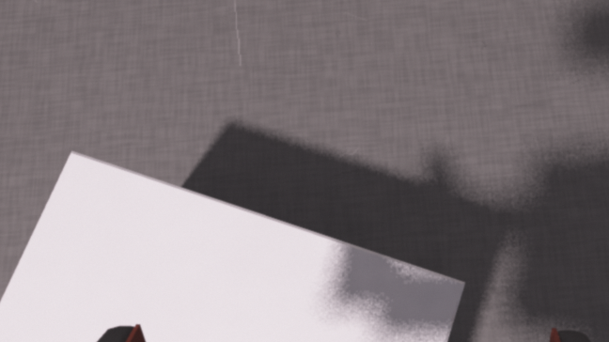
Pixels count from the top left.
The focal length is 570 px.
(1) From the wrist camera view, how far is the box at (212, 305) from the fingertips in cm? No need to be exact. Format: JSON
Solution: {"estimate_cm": 9}
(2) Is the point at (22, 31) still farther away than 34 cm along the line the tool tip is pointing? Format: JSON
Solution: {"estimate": false}
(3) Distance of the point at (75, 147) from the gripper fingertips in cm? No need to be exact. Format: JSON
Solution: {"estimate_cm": 22}
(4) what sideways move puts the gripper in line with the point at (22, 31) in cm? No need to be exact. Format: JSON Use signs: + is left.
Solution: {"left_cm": 18}
